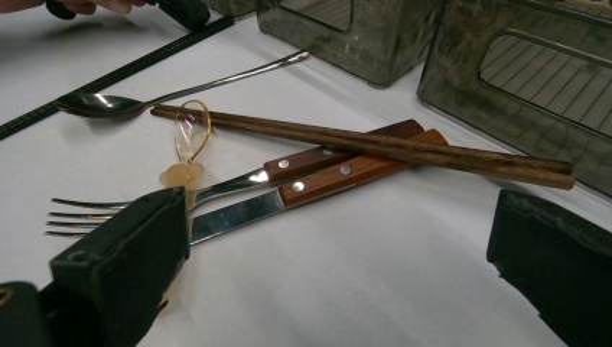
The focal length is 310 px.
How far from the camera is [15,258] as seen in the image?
0.15 meters

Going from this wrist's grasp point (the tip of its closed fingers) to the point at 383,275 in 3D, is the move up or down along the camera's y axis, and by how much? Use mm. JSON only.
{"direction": "down", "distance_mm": 39}

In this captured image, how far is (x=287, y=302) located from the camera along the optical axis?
13.5 cm

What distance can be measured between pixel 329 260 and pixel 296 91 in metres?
0.13

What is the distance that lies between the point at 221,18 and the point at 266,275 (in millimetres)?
273

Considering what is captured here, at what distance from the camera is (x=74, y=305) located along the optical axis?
0.172 ft

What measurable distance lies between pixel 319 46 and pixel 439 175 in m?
0.14

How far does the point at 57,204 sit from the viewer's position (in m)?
0.17

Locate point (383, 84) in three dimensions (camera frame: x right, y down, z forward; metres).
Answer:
(0.056, -0.065, 0.228)

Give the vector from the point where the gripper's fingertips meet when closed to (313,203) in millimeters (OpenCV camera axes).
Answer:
(-4, 9, 55)

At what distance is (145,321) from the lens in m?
0.07

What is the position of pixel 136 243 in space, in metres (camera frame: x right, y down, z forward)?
(-0.034, 0.014, 0.062)

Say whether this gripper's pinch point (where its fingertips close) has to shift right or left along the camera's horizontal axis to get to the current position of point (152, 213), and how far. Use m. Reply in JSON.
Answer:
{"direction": "left", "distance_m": 0.043}

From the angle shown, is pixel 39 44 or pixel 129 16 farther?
pixel 129 16

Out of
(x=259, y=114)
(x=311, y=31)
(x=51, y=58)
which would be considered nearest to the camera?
(x=259, y=114)

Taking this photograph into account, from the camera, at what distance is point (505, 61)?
240 millimetres

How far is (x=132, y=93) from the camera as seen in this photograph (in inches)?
9.51

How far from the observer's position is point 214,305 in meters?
0.14

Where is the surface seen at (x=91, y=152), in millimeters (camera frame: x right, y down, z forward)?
(-138, -14, 201)

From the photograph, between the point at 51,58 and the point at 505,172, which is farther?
the point at 51,58

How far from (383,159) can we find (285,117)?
0.08 m

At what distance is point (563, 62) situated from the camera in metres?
0.23

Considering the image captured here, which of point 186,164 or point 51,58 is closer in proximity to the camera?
point 186,164

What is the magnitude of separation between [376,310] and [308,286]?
0.099 feet

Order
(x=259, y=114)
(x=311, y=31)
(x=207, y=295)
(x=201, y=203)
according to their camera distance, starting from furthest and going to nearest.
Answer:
(x=311, y=31) → (x=259, y=114) → (x=201, y=203) → (x=207, y=295)

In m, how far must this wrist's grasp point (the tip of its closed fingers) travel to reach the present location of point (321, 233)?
0.05

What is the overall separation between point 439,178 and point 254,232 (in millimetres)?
105
